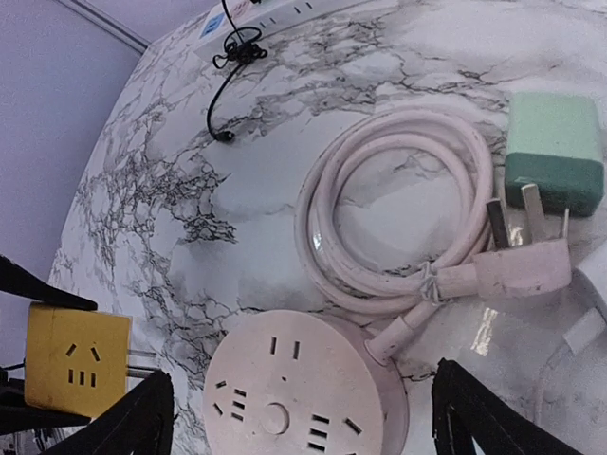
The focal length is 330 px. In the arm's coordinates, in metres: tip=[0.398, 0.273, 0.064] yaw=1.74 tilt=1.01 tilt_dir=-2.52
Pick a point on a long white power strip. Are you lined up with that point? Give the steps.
Long white power strip: pixel (272, 16)
Spot straight below the gripper: (342, 384)
Error right in the image ≈ -0.045 m
Error up in the image ≈ 0.286 m
Image right, in the arm's axes = (cos(yaw), sin(yaw)) = (cos(1.74), sin(1.74)) = (-0.168, 0.986)
Image up, in the arm's axes = (-sin(yaw), cos(yaw)) = (-0.986, -0.168)
Move = error right * image right + error up * image up = -0.045 * (-0.168, 0.986) + 0.286 * (-0.986, -0.168) = (-0.274, -0.092) m
Goal = tip + move = (0.398, 0.273) + (-0.274, -0.092) = (0.124, 0.181) m
Length of the move = sqrt((-0.274)^2 + (-0.092)^2) = 0.289 m
Lined up (within 0.02 m)? 0.289 >= 0.02, so no
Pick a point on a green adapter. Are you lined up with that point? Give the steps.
Green adapter: pixel (555, 149)
Spot straight below the gripper: (342, 384)
Error right in the image ≈ 0.096 m
Error up in the image ≈ 0.072 m
Image right, in the arm's axes = (cos(yaw), sin(yaw)) = (cos(1.74), sin(1.74)) = (-0.168, 0.986)
Image up, in the arm's axes = (-sin(yaw), cos(yaw)) = (-0.986, -0.168)
Move = error right * image right + error up * image up = 0.096 * (-0.168, 0.986) + 0.072 * (-0.986, -0.168) = (-0.087, 0.083) m
Goal = tip + move = (0.398, 0.273) + (-0.087, 0.083) = (0.311, 0.356) m
Length of the move = sqrt((-0.087)^2 + 0.083^2) = 0.120 m
Lined up (within 0.02 m)? 0.120 >= 0.02, so no
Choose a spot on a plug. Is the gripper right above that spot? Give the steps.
Plug: pixel (77, 351)
Spot straight below the gripper: (342, 384)
Error right in the image ≈ -0.120 m
Error up in the image ≈ 0.006 m
Image right, in the arm's axes = (cos(yaw), sin(yaw)) = (cos(1.74), sin(1.74)) = (-0.168, 0.986)
Image up, in the arm's axes = (-sin(yaw), cos(yaw)) = (-0.986, -0.168)
Move = error right * image right + error up * image up = -0.120 * (-0.168, 0.986) + 0.006 * (-0.986, -0.168) = (0.014, -0.119) m
Goal = tip + move = (0.398, 0.273) + (0.014, -0.119) = (0.412, 0.154) m
Length of the move = sqrt(0.014^2 + (-0.119)^2) = 0.120 m
Lined up (within 0.02 m)? 0.120 >= 0.02, so no
